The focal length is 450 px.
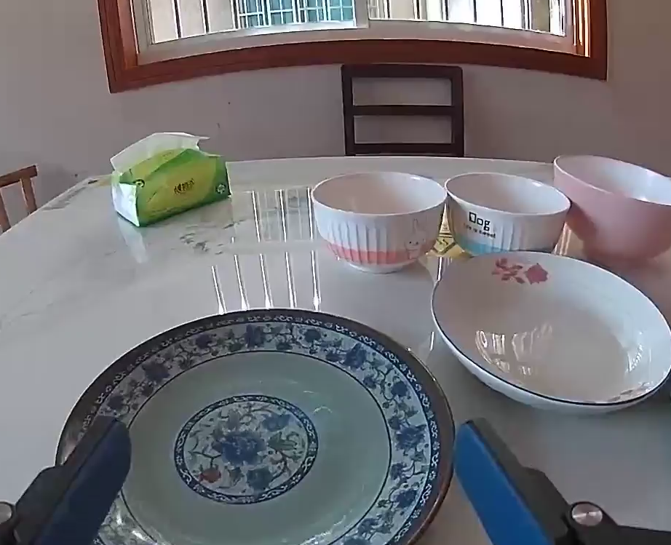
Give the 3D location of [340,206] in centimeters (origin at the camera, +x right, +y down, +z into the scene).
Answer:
(0.5, -6.0, 40.5)

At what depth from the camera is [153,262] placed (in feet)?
1.37

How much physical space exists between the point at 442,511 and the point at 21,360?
0.31 meters

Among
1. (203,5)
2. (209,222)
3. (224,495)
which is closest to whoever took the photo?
(224,495)

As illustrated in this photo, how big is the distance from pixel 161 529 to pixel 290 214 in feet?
1.29

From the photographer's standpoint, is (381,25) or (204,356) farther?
(381,25)

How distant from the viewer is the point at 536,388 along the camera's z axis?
0.804 ft

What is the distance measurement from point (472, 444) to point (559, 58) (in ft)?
4.58

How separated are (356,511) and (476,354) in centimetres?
14.0

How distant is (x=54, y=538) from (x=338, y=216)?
297mm

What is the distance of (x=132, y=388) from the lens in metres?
0.23

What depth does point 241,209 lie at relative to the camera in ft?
1.74

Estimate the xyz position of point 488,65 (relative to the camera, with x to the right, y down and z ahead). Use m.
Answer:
(0.455, -0.599, 1.148)

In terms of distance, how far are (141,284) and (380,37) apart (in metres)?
1.06

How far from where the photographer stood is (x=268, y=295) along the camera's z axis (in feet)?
1.16

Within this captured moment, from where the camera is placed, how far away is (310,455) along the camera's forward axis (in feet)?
0.68

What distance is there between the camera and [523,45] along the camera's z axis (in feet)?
3.73

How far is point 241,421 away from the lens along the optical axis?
0.23 m

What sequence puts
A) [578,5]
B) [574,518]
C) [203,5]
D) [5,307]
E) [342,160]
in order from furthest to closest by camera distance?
1. [203,5]
2. [578,5]
3. [342,160]
4. [5,307]
5. [574,518]

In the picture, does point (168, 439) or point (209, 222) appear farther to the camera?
point (209, 222)

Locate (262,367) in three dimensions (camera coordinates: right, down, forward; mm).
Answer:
(-44, 58, 262)

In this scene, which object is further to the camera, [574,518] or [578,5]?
[578,5]

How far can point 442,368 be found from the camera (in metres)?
0.27
